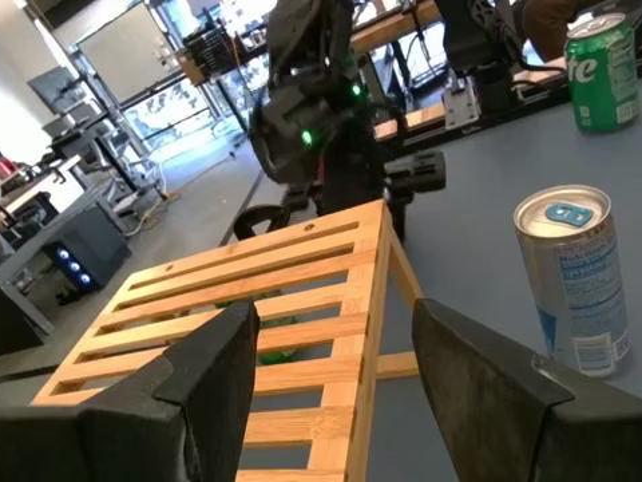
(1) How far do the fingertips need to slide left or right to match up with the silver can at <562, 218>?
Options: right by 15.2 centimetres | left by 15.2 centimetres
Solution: right by 15.2 centimetres
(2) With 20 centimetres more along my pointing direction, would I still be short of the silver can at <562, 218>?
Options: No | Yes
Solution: No
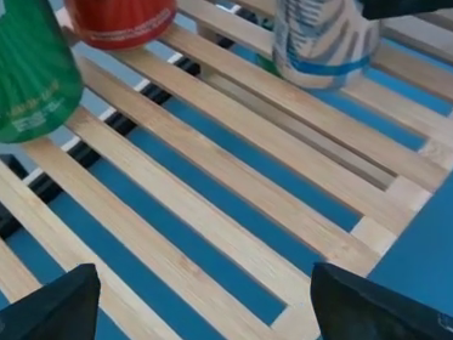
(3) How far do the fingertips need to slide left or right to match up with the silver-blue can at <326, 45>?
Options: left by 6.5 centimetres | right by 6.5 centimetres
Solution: right by 6.5 centimetres
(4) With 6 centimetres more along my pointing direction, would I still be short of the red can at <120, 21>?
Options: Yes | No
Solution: Yes
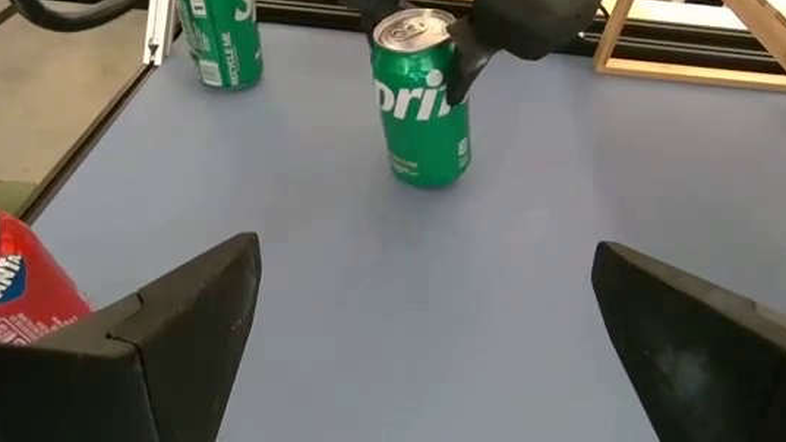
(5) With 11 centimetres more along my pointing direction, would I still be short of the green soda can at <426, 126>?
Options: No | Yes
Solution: Yes
